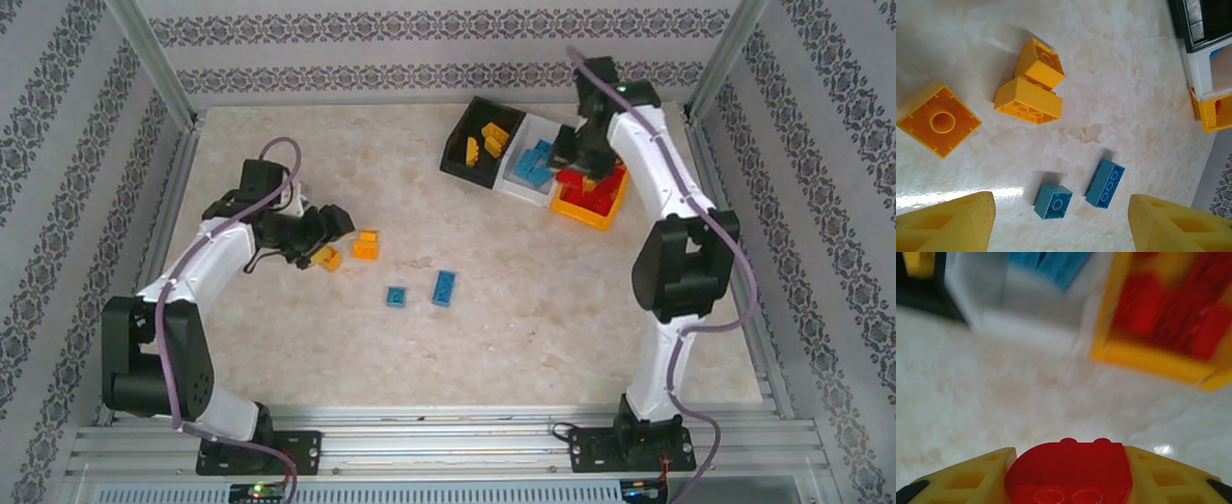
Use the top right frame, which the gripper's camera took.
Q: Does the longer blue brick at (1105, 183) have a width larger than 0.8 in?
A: Yes.
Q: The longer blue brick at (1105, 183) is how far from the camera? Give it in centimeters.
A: Maybe 27.2 cm.
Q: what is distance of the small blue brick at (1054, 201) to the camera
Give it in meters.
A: 0.223 m from the camera.
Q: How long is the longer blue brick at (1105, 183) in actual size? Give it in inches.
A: 2.5 in.
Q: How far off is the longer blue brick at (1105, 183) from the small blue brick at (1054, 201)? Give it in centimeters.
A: The distance is about 8.2 cm.
